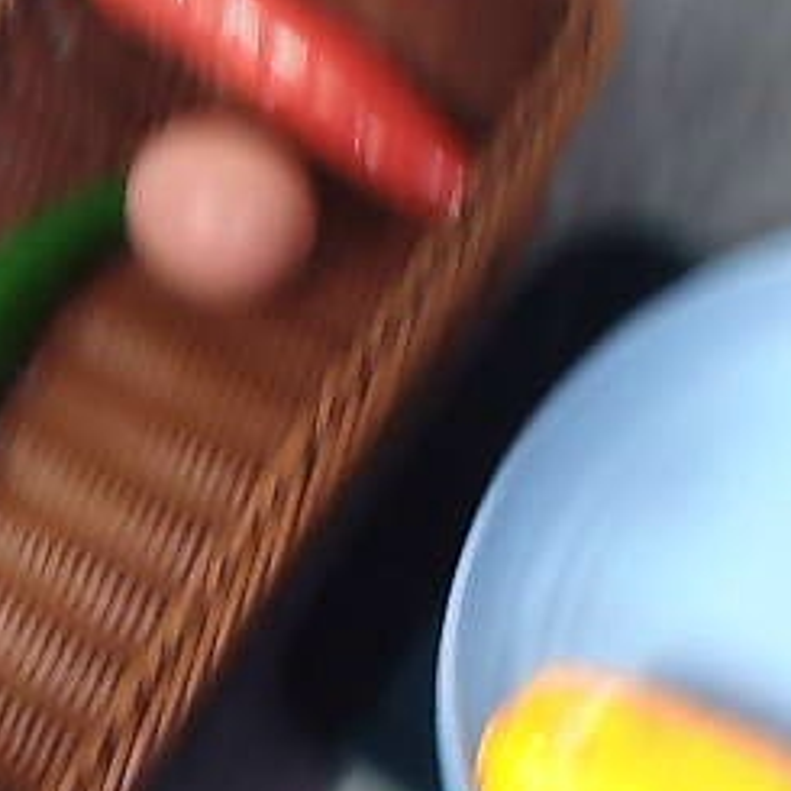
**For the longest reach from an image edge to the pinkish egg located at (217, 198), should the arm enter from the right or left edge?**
Right.

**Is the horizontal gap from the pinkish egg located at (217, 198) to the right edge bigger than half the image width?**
Yes.

